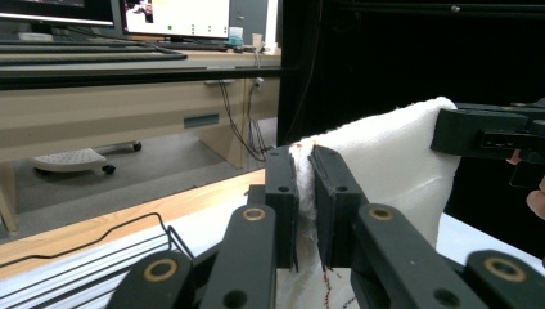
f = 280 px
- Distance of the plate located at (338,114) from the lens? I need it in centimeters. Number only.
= not in view
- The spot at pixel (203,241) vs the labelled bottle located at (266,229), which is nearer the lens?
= labelled bottle not found
- Depth estimate for the cloth located at (387,160), please. I need it in centimeters. Number only.
= 15.1
- The spot at pixel (35,58) vs the spot at pixel (361,220), which is nearer the lens?
= spot at pixel (361,220)
